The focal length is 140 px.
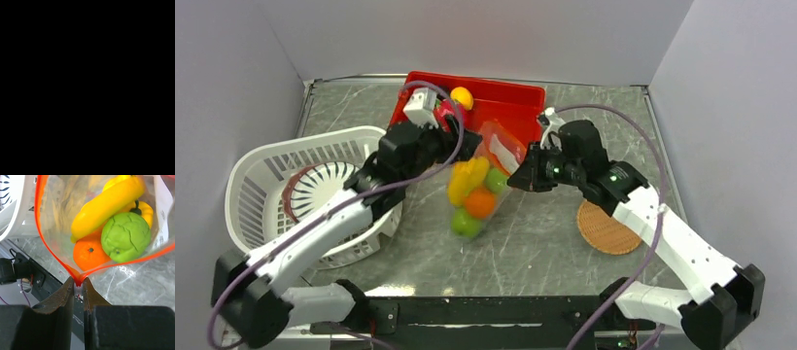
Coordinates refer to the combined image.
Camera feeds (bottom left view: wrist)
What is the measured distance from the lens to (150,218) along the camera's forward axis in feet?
0.786

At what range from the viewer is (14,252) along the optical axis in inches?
24.93

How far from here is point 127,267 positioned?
0.357 m

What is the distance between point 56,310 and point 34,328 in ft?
0.077

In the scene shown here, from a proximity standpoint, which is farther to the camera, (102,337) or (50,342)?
(50,342)

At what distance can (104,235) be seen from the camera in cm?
21.1

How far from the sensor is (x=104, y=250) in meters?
0.221

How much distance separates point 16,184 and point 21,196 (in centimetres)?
24.2

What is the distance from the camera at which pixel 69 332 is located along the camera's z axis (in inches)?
3.17

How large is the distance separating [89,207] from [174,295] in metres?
0.257

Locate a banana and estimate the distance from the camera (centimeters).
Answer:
[110, 202], 19.7 centimeters

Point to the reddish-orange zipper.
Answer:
(50, 250)

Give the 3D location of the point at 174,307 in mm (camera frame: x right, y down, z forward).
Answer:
(186, 97, 307)

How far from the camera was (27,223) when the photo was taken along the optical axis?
388 mm

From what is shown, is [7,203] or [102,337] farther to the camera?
[7,203]

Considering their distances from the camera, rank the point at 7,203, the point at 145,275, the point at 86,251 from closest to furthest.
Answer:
1. the point at 86,251
2. the point at 145,275
3. the point at 7,203

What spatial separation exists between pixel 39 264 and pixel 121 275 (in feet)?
1.075

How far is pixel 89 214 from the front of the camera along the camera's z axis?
7.83 inches

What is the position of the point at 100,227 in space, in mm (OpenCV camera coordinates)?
(21, -55, 226)
